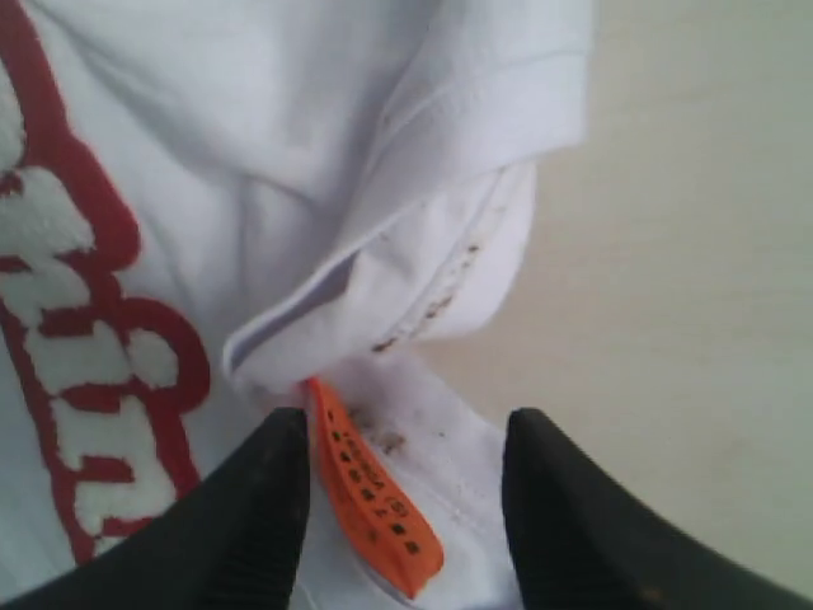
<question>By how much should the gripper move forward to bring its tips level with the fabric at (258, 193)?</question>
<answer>4.8 cm.</answer>
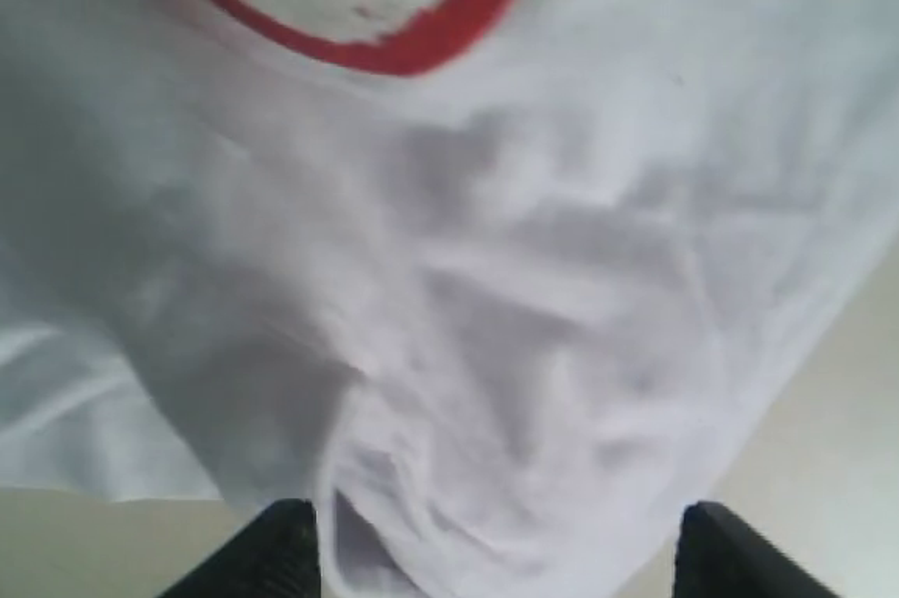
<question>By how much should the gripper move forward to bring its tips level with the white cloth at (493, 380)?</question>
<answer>8.1 cm.</answer>
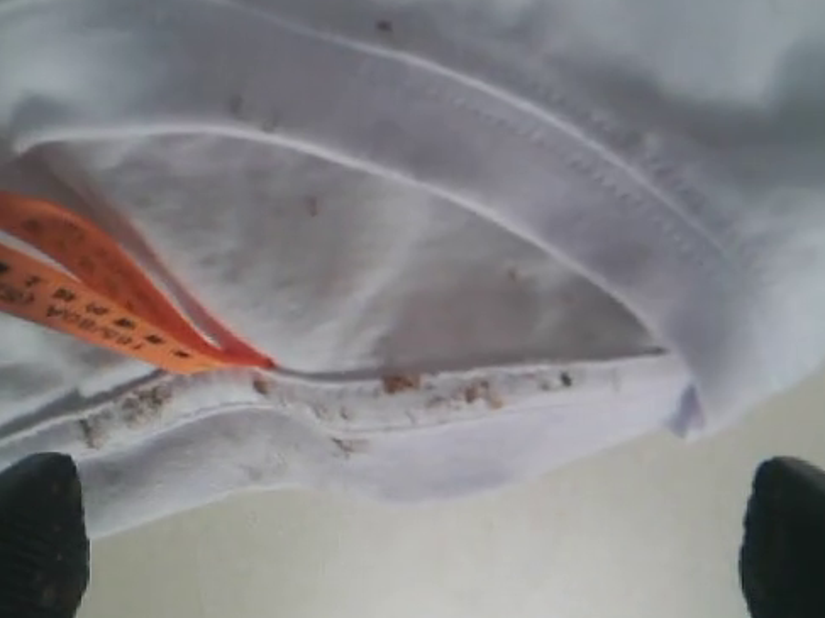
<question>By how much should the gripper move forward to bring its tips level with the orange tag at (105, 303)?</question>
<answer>0.9 cm.</answer>
